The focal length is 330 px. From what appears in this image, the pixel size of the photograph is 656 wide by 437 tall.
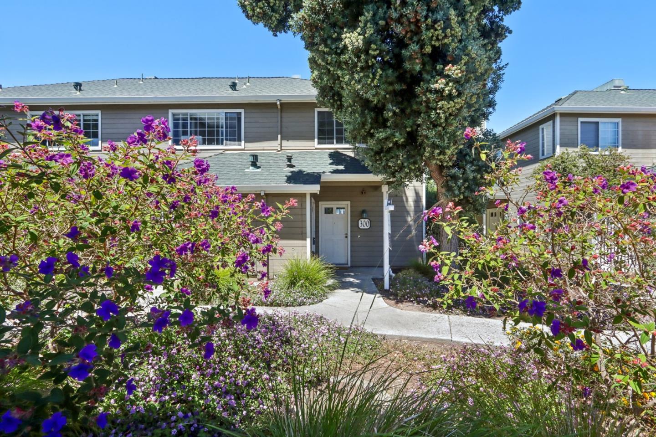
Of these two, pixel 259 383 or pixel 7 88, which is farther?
pixel 7 88

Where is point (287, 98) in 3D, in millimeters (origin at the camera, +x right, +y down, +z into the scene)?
(-1387, -4075, 11258)

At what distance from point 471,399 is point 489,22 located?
882cm

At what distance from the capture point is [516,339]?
4.41 meters

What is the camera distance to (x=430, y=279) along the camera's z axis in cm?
899

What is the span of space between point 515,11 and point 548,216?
7811 millimetres

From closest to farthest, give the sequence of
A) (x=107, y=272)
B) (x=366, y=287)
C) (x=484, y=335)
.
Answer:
1. (x=107, y=272)
2. (x=484, y=335)
3. (x=366, y=287)

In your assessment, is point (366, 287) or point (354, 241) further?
point (354, 241)

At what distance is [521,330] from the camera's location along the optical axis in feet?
13.0

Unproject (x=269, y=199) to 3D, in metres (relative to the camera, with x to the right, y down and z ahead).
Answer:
(-1.68, -0.54, 9.52)

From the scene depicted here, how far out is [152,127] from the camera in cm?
262

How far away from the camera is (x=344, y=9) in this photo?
7.32 metres

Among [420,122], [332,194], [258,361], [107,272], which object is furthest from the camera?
[332,194]

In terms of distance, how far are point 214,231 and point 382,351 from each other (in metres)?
2.79

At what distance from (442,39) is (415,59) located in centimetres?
63

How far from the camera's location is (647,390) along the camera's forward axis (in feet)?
7.59

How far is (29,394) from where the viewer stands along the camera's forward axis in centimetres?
124

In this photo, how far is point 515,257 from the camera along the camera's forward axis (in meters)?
2.87

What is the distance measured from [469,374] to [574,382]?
0.74 m

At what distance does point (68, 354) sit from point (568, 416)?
256 cm

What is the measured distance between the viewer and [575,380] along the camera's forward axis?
2436 mm

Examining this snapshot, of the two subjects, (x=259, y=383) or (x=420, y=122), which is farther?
(x=420, y=122)

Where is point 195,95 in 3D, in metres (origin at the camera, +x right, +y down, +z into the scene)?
(-4.75, -4.41, 11.84)
